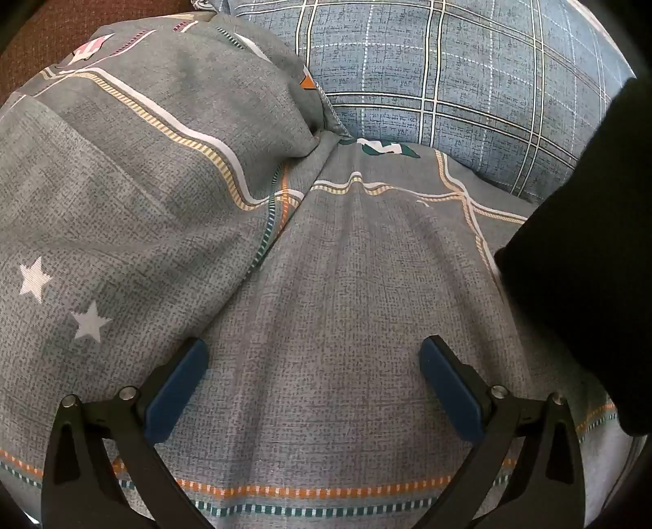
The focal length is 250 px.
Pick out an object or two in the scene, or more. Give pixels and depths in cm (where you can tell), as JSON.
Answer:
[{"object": "grey bedsheet", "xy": [346, 305], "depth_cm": 12.1}, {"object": "black pants", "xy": [583, 252]}, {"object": "bunched grey quilt", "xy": [135, 163], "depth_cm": 9.5}]

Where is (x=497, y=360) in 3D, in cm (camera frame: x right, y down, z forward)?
(8.8, 4.5, 9.0)

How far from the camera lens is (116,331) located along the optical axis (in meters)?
0.072

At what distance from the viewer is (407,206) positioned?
173mm

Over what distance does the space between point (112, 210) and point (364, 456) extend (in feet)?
0.482

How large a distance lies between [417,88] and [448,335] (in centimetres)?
27.1

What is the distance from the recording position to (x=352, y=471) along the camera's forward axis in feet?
0.240

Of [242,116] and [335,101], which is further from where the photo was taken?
[335,101]

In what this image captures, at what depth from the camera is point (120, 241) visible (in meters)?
0.081

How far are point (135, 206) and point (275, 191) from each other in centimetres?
10.3

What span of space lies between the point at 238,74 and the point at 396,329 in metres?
0.229

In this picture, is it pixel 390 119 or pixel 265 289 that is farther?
pixel 390 119

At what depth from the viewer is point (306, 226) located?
0.156 meters

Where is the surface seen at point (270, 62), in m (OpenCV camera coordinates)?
(-0.042, -0.200, 0.184)

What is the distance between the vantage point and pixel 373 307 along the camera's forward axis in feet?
0.397

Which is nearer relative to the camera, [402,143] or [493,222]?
[493,222]

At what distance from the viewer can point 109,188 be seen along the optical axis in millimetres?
82

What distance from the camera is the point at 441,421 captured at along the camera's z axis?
0.083 metres
